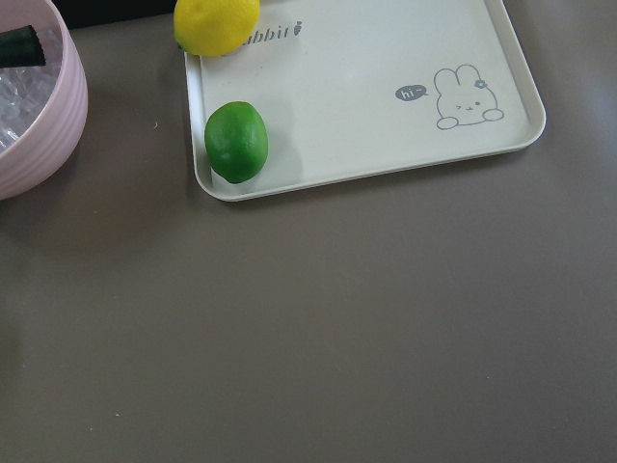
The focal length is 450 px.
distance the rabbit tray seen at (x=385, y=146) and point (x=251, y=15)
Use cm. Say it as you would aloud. seventeen centimetres
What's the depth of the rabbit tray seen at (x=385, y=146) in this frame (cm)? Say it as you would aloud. forty centimetres
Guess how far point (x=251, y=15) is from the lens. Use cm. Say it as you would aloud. forty-one centimetres
